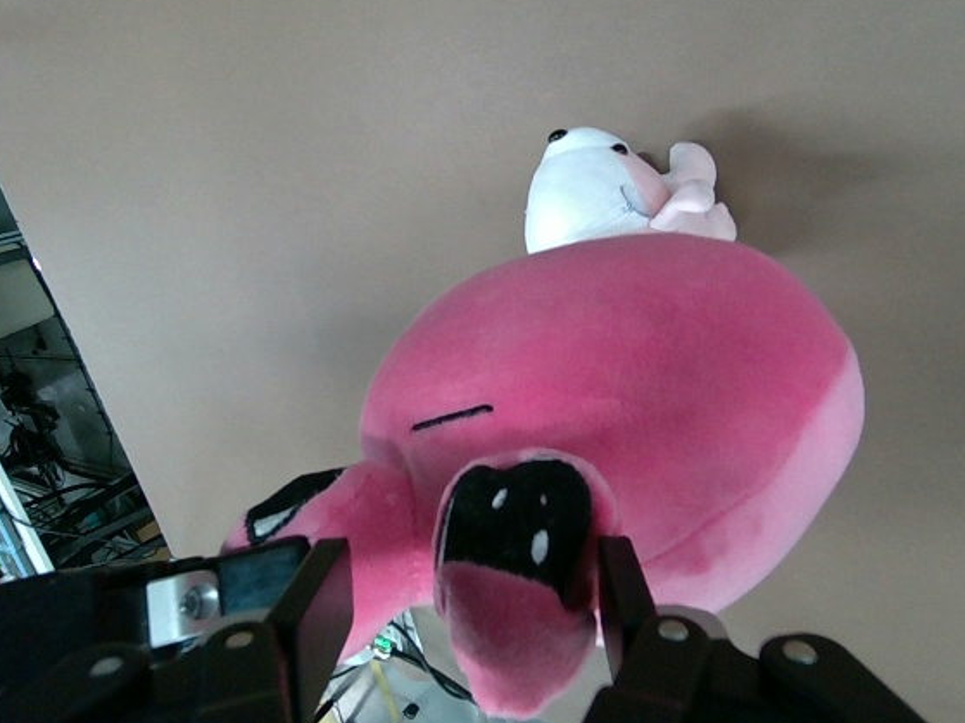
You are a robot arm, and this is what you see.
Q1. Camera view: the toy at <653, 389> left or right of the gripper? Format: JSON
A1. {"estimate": "right"}

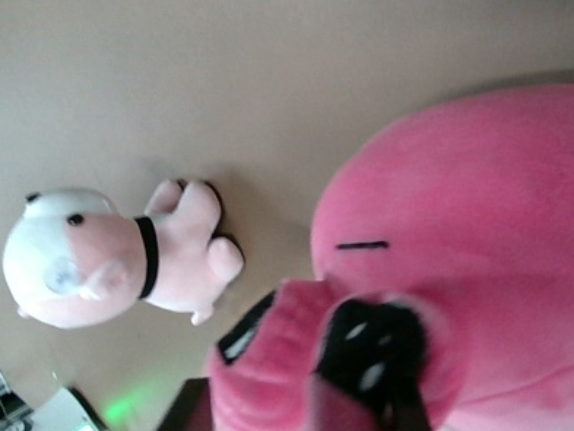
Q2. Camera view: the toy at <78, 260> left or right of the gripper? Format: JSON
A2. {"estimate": "left"}

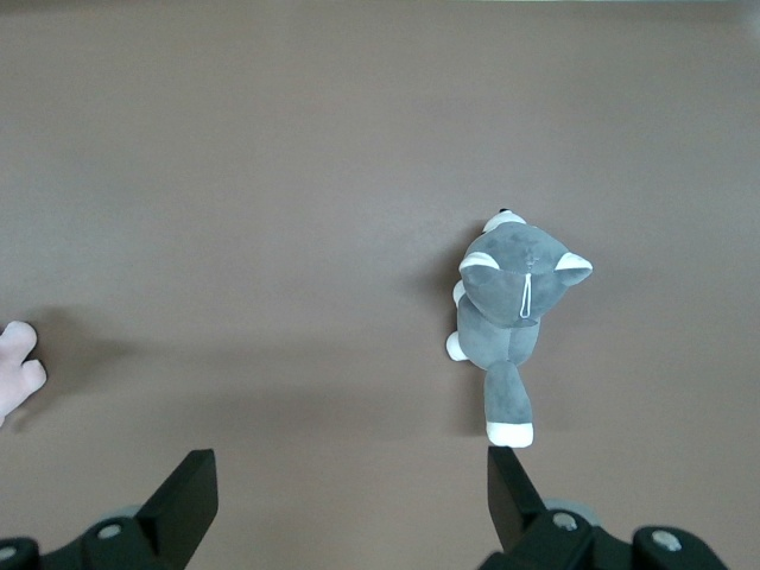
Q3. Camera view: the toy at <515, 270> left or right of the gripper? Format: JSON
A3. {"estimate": "right"}

